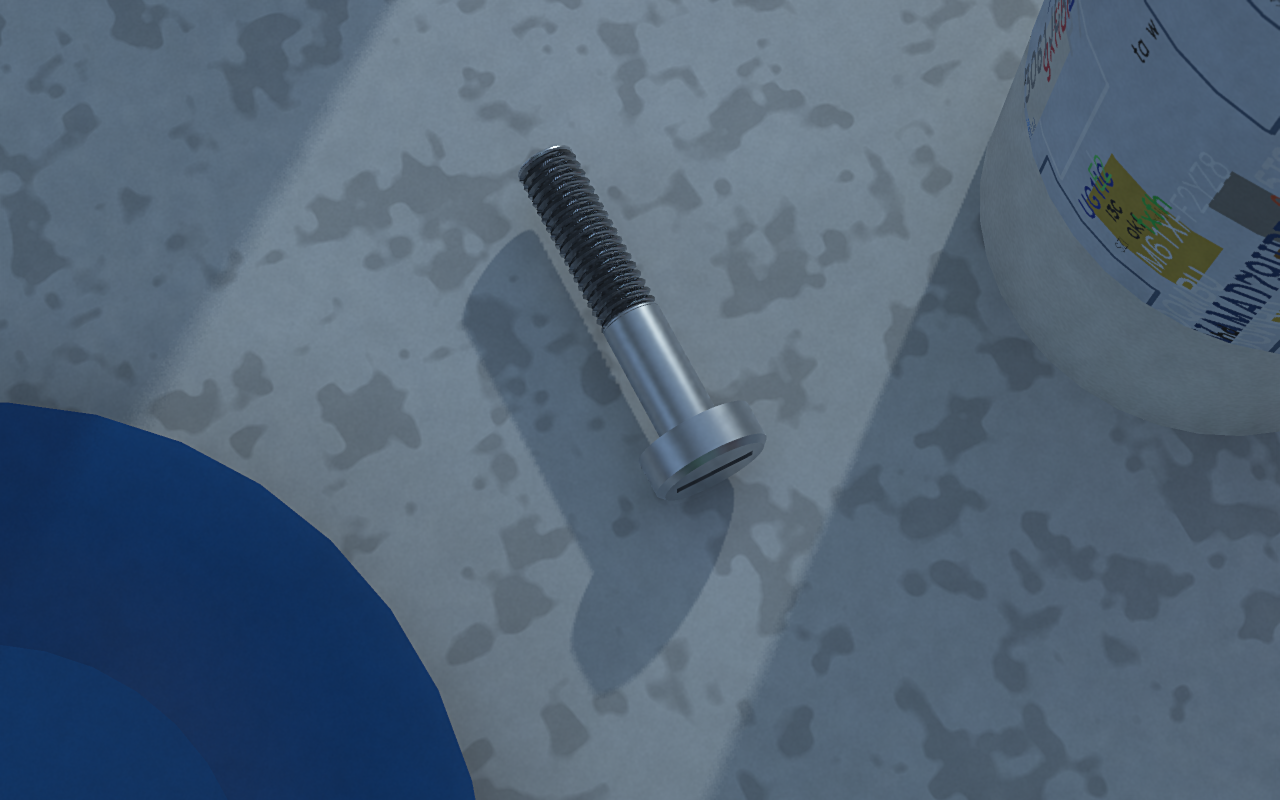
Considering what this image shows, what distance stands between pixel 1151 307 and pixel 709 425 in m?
0.065

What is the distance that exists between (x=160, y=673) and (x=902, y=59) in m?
0.156

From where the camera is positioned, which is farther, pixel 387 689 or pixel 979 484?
pixel 979 484

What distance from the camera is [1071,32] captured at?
0.810 feet

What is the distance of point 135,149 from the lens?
0.319m

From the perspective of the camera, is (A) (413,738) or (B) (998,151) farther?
(B) (998,151)

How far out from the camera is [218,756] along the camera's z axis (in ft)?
0.934

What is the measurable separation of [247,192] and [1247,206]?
162 millimetres

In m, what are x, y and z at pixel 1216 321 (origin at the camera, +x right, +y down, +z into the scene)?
(0.078, -0.011, 0.261)

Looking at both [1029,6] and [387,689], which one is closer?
[387,689]

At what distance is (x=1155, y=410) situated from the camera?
0.299 metres

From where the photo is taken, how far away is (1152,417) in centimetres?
30.2

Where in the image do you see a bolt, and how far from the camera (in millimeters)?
[640,337], 294 millimeters

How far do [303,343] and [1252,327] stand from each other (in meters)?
0.145

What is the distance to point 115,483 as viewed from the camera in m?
0.288

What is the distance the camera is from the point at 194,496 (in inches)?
11.29

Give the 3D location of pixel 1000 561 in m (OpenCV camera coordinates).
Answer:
(0.056, 0.025, 0.298)

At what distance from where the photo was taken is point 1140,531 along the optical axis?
0.981 feet
